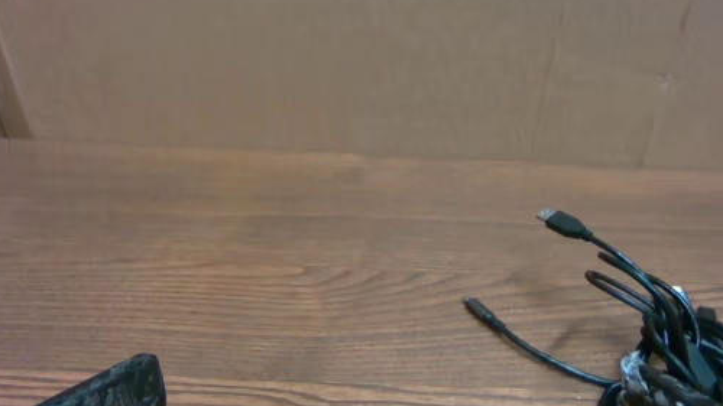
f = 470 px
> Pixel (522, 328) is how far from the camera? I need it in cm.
33.7
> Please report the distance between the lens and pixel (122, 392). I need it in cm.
8.4
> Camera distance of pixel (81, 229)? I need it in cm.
46.6
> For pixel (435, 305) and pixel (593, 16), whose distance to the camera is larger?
pixel (593, 16)
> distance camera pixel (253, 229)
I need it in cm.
46.5
